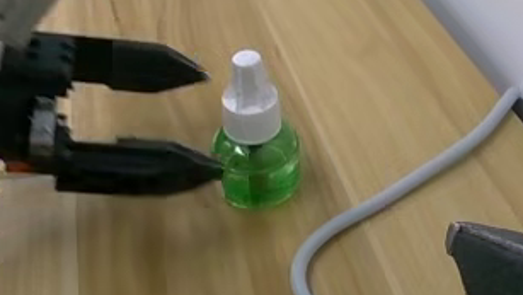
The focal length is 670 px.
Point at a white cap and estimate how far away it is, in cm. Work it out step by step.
Location: (252, 103)
Edges: (247, 50), (253, 143)
Span in the image = √((253 − 247)² + (143 − 50)²) = 93 px
True span ≈ 4.3 cm
Distance = focal length × true span / span in the image = 670 × 4.3 / 93 = 31.0 cm
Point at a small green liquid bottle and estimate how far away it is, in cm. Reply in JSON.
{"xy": [256, 145], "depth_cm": 31.4}
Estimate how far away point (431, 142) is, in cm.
35.0
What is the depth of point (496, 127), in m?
0.351
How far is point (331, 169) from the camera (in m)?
0.346
